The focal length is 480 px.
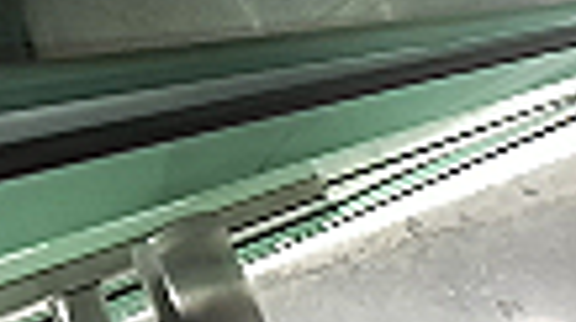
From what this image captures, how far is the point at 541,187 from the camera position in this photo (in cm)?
104.3

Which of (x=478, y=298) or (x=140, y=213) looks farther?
(x=478, y=298)

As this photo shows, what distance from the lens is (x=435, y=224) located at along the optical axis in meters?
1.266

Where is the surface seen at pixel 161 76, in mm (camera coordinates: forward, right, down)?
(143, -39, -26)

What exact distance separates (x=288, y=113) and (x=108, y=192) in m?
0.066

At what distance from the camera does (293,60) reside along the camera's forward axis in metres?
0.171

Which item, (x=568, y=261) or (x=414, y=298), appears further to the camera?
(x=414, y=298)

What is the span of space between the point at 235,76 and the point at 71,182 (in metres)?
0.062

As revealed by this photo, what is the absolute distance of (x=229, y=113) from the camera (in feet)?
0.506

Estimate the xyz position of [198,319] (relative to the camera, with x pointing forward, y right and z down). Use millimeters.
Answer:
(173, -32, 57)

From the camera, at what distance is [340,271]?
1.578 m

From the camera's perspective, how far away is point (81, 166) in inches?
5.05

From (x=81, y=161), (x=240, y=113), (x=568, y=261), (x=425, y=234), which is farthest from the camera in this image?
(x=425, y=234)

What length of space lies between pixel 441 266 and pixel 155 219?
120.4cm

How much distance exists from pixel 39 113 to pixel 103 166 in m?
0.023

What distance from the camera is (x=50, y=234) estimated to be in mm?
153

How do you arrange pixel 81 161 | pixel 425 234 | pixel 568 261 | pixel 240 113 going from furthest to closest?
1. pixel 425 234
2. pixel 568 261
3. pixel 240 113
4. pixel 81 161

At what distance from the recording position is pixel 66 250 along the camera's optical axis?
0.171 meters

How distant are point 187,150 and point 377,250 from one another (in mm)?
1344

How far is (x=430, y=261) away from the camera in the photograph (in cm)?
130.3

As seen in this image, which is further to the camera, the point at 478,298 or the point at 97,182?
the point at 478,298

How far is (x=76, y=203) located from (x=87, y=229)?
0.075 feet

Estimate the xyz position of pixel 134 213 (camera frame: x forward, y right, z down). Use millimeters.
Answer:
(173, -56, 19)
